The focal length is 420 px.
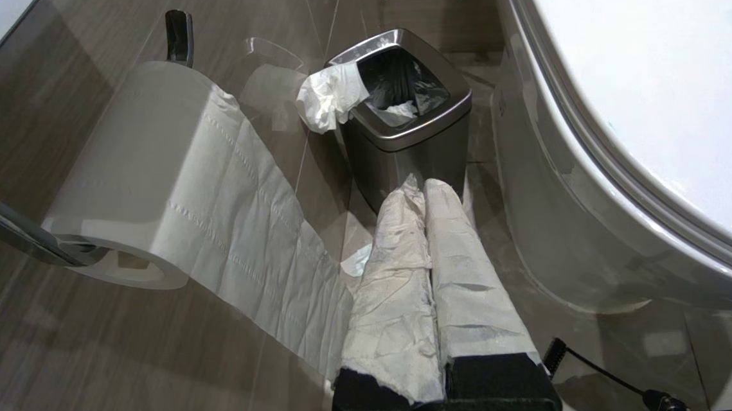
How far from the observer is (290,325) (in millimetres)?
322

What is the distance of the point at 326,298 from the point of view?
0.409m

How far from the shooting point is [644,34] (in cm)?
40.5

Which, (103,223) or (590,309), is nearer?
(103,223)

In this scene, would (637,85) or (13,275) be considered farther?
(637,85)

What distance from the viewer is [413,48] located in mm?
701

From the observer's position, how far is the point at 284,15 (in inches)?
22.15

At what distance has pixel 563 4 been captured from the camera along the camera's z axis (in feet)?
1.466

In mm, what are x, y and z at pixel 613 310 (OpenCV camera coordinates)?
(404, 172, 664)

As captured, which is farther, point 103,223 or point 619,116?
point 619,116

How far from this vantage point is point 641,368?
620 mm

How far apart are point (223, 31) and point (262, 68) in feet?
0.299

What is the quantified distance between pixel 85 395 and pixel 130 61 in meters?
0.217

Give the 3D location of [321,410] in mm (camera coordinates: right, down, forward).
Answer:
(-76, 347, 695)

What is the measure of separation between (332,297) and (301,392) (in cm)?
27.3

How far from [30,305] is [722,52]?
22.23 inches

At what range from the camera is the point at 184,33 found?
23.5 centimetres

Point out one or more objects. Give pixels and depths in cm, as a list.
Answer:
- small square brushed-steel bin [405,135]: 59.6 cm
- crumpled white tissue [329,97]: 64.4 cm
